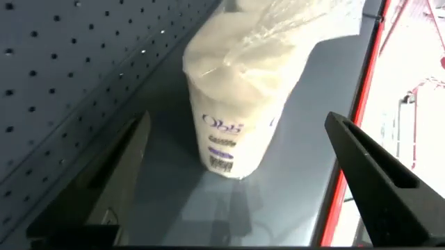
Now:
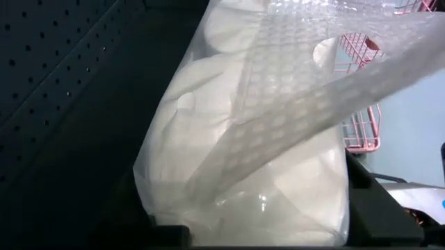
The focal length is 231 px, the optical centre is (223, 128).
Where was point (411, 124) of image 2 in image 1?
out of view
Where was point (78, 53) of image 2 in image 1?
[173, 20]
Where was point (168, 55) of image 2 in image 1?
hidden
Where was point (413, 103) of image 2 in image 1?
out of view
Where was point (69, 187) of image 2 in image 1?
[151, 135]
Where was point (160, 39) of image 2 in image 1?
hidden
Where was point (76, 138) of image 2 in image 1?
[159, 95]
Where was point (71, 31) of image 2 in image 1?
[173, 0]
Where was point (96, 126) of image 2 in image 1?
[176, 88]
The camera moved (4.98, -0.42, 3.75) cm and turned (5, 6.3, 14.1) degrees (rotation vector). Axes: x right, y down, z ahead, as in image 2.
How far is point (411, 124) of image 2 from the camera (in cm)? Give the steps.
Same point in image 1: out of view, so can't triangulate
Estimated depth ≈ 129.0 cm
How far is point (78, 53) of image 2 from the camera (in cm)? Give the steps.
Same point in image 1: (173, 20)
Lens distortion: small
With the camera's turn undone = (173, 20) rotated by (-5, -6.3, -14.1) degrees = (125, 58)
Parallax in x = 125 - 78 = 47 px
Pixels from centre = 125 - 223 = -98 px
Depth = (focal length · move right - pixels from centre · move ahead) / parallax = (231 · 4.98 - (-98) · 3.75) / 47 = (1150.38 - (-367.5)) / 47 = 1517.88 / 47 = 32.3 cm
